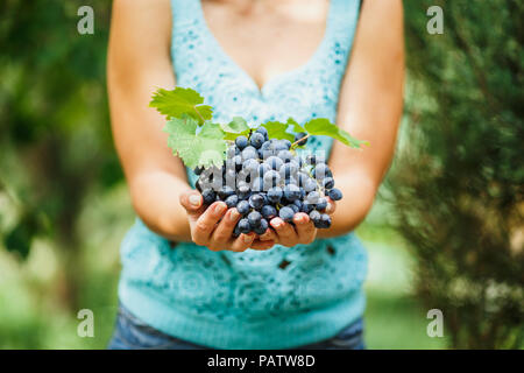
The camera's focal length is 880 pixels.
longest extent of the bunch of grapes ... 17.6 cm.
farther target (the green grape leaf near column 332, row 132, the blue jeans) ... The blue jeans.
